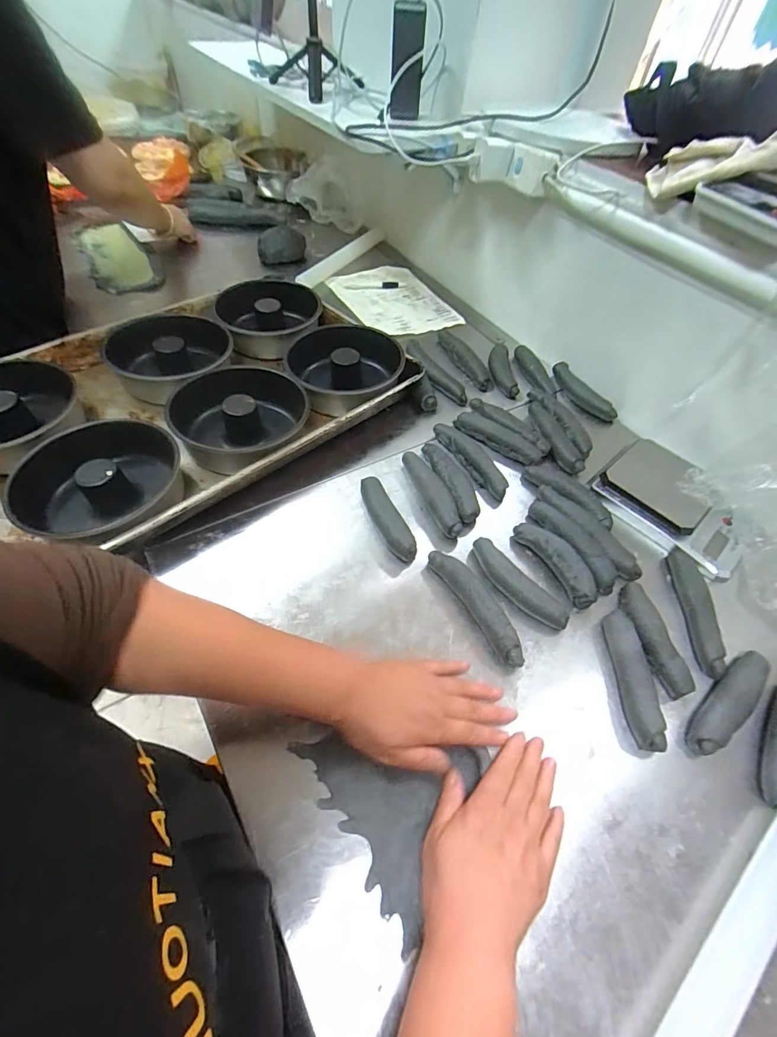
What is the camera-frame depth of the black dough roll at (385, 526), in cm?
52.4
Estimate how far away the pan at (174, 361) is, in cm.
65.2
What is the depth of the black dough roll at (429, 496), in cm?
55.6
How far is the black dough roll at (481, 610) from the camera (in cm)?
46.6
